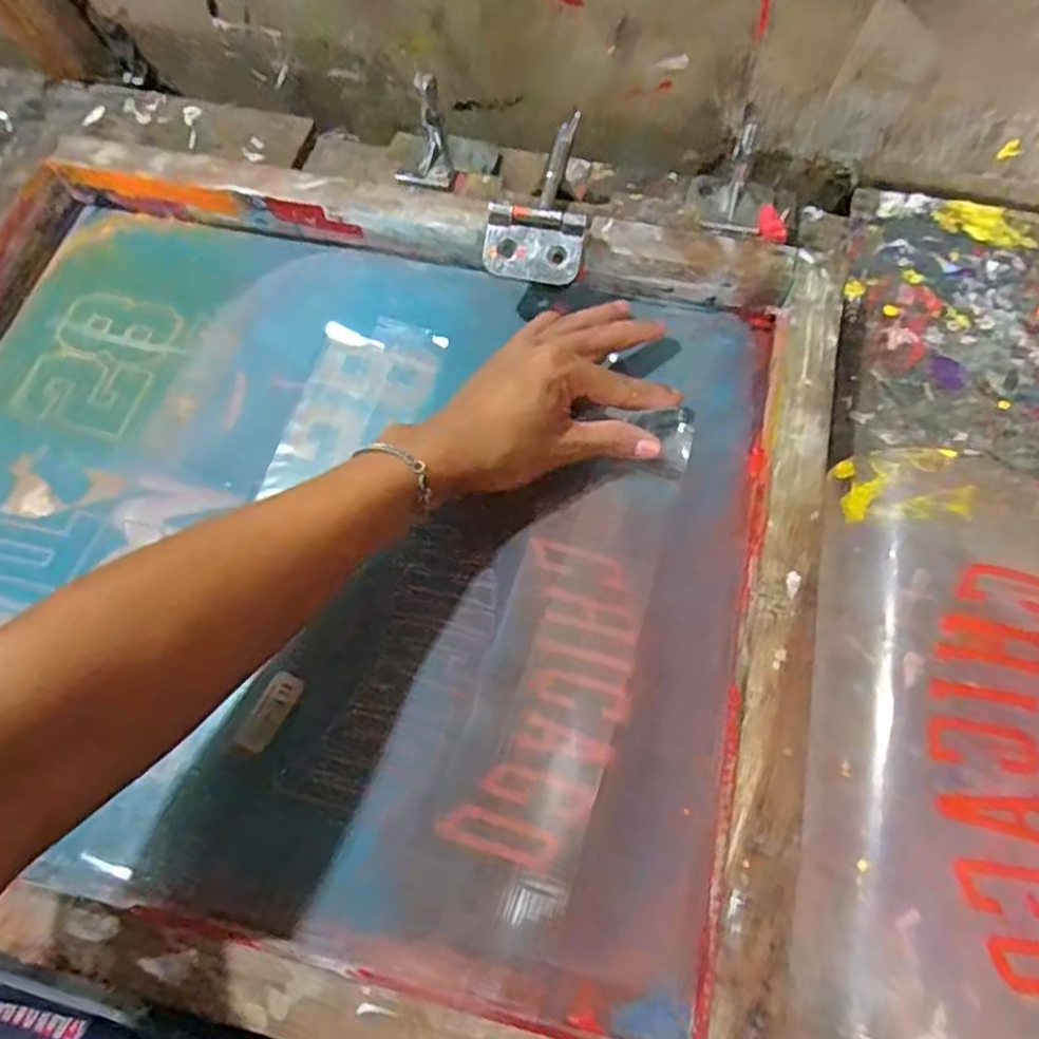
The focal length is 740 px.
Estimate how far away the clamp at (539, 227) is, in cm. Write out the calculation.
Edge pixels: (577, 110), (552, 285)
Real size ≈ 10.9 cm
Size in pixels = √((577 - 552)² + (285 - 110)²) = 177 px
Depth = focal length × real size / size in pixels = 740 × 10.9 / 177 = 45.6 cm
